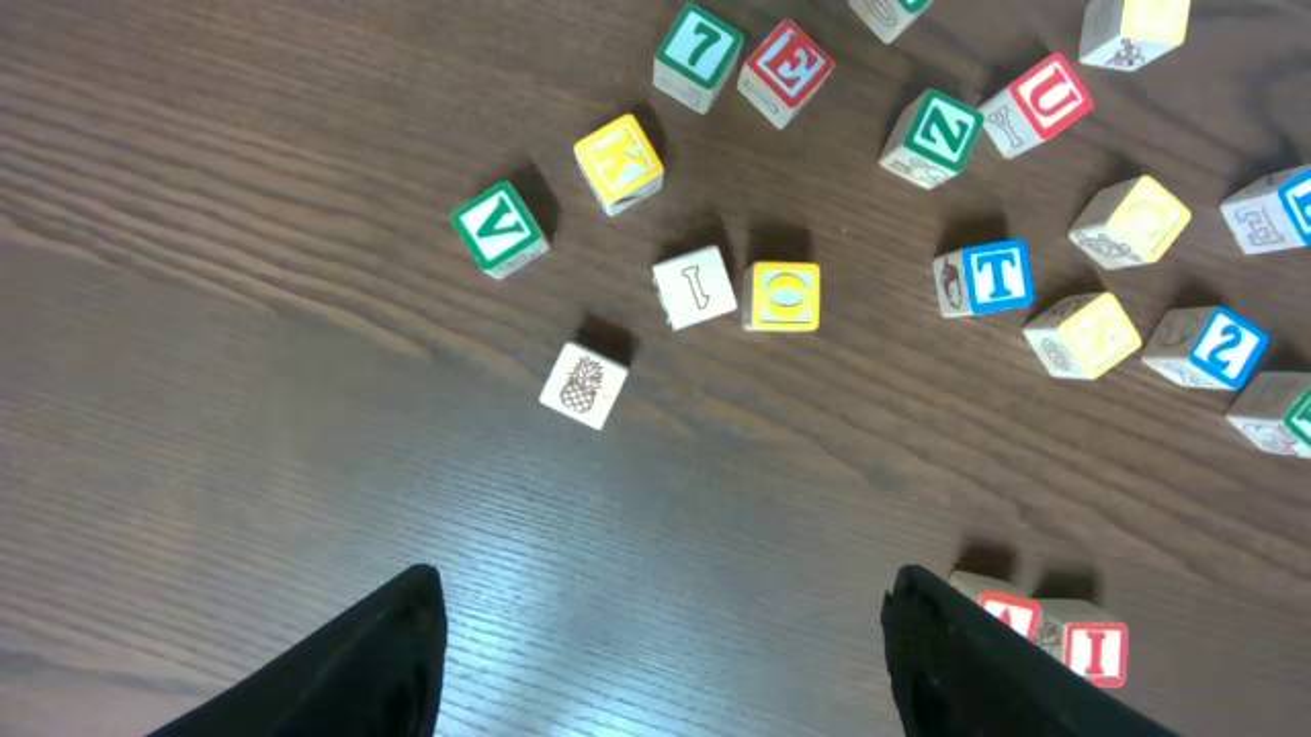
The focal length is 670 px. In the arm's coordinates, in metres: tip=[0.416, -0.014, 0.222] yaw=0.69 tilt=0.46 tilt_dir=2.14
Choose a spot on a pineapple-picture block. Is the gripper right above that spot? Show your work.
Pineapple-picture block: at (580, 392)
Spot straight below the gripper: (629, 439)
Gap right in the picture: about -0.022 m
Gap up in the picture: about 0.023 m
Picture right, in the arm's axes = (cos(yaw), sin(yaw)) = (cos(0.69), sin(0.69)) = (0.771, 0.637)
Picture up, in the arm's axes = (-sin(yaw), cos(yaw)) = (-0.637, 0.771)
Move = gap right * picture right + gap up * picture up = -0.022 * (0.771, 0.637) + 0.023 * (-0.637, 0.771) = (-0.032, 0.004) m
New position = tip + move = (0.416, -0.014) + (-0.032, 0.004) = (0.384, -0.010) m
Distance to move = sqrt((-0.032)^2 + 0.004^2) = 0.032 m
Lined up (within 0.02 m)? 0.032 >= 0.02, so no
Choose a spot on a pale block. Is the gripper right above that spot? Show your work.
Pale block: at (693, 285)
Spot straight below the gripper: (629, 439)
Gap right in the picture: about 0.026 m
Gap up in the picture: about 0.071 m
Picture right, in the arm's axes = (cos(yaw), sin(yaw)) = (cos(0.69), sin(0.69)) = (0.771, 0.637)
Picture up, in the arm's axes = (-sin(yaw), cos(yaw)) = (-0.637, 0.771)
Move = gap right * picture right + gap up * picture up = 0.026 * (0.771, 0.637) + 0.071 * (-0.637, 0.771) = (-0.025, 0.071) m
New position = tip + move = (0.416, -0.014) + (-0.025, 0.071) = (0.391, 0.057) m
Distance to move = sqrt((-0.025)^2 + 0.071^2) = 0.075 m
Lined up (within 0.02 m)? 0.075 >= 0.02, so no
